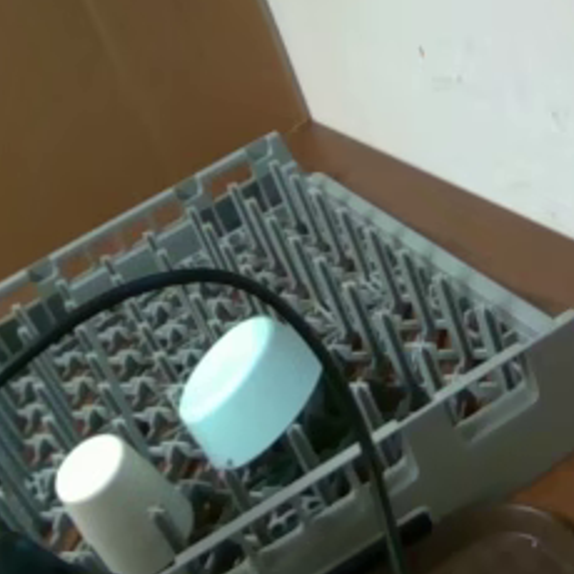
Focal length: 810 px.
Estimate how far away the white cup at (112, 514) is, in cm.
52.9
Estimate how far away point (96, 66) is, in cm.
104.8
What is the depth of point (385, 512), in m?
0.513
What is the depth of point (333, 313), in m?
0.744
